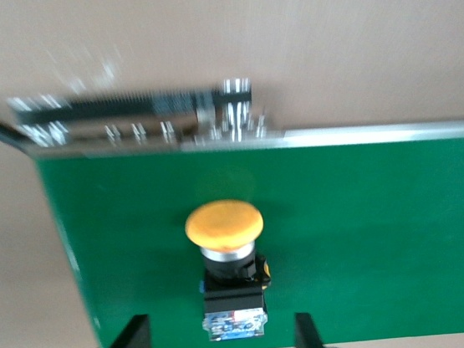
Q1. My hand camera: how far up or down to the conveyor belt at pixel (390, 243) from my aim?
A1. up: 0.036 metres

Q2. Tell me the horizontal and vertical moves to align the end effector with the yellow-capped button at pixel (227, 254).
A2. right: 0.002 metres, up: 0.035 metres

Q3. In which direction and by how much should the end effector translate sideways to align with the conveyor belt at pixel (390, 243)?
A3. right: 0.100 metres

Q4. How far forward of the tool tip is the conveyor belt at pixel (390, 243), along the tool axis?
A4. 0.036 metres

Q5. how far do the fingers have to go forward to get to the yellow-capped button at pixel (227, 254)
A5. 0.011 metres

